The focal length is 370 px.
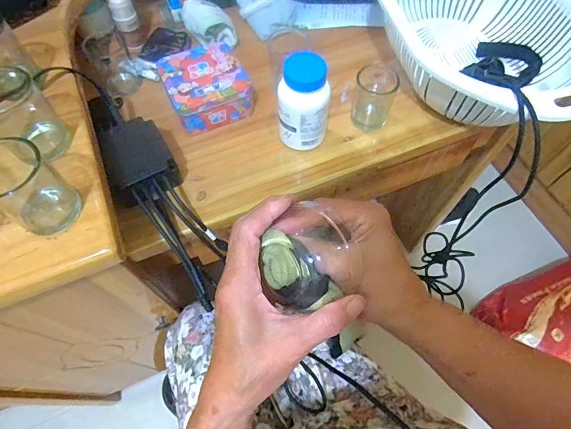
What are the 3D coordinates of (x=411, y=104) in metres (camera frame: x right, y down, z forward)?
(0.176, -0.154, 0.510)

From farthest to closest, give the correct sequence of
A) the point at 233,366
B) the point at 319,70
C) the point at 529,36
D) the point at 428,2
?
1. the point at 428,2
2. the point at 529,36
3. the point at 319,70
4. the point at 233,366

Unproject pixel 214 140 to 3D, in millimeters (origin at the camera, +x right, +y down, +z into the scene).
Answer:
(-94, -99, 490)

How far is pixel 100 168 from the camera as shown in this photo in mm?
359

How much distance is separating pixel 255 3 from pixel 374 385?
58.8 centimetres

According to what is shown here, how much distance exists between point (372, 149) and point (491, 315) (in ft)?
2.78

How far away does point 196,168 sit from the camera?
18.35 inches

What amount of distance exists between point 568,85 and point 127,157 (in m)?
0.52

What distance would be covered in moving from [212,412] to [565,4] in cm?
60.9

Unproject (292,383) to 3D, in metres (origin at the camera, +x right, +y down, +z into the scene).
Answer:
(0.010, 0.239, 0.518)

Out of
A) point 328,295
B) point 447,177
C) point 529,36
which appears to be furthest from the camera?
point 447,177

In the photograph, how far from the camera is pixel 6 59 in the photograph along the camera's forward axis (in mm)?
375

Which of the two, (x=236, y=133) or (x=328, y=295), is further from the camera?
(x=236, y=133)

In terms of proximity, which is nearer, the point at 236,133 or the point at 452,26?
the point at 236,133

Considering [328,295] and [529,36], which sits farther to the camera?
[529,36]

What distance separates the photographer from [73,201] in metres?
0.33

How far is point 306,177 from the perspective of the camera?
45.9 centimetres

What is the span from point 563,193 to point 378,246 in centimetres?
110.8

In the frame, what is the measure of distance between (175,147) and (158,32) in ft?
0.69

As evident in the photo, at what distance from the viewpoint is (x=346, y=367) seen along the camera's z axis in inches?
19.80

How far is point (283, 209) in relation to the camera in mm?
276

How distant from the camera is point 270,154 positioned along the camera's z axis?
474mm

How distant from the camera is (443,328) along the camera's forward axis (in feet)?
0.91
